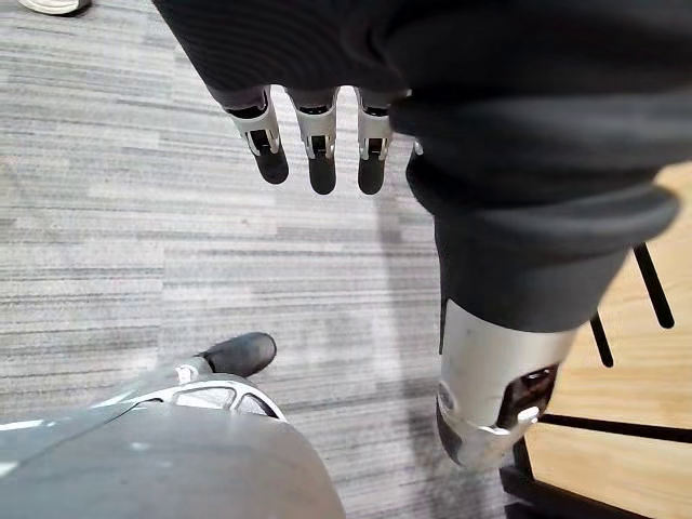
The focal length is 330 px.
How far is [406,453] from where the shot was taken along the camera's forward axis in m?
0.615

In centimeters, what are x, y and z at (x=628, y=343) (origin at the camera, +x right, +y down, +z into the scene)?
(35.6, 9.6, 42.6)

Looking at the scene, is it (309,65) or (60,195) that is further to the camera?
(60,195)

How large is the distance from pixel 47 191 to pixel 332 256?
0.521 metres

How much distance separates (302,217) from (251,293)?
0.192 m

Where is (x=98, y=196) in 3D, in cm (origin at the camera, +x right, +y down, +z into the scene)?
(-46.8, -13.4, 59.7)

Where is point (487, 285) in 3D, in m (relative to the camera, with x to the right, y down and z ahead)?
(0.028, 0.004, 0.070)

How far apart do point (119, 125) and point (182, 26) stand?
0.750 metres

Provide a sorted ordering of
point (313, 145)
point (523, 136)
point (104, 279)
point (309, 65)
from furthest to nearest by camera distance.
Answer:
point (104, 279) → point (313, 145) → point (309, 65) → point (523, 136)

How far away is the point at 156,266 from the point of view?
0.586m

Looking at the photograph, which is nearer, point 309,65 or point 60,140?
point 309,65

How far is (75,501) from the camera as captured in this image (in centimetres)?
14.9

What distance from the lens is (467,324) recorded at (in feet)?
0.260

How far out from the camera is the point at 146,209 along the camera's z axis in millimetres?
612

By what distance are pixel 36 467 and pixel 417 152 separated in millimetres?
243

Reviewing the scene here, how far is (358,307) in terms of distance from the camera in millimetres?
669

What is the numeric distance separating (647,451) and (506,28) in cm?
57.0

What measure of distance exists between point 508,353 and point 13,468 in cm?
24.7

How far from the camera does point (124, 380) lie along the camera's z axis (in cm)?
52.5

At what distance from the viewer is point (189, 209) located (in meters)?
0.633

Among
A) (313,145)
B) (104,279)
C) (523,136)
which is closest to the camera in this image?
(523,136)

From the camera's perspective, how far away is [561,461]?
0.532 metres
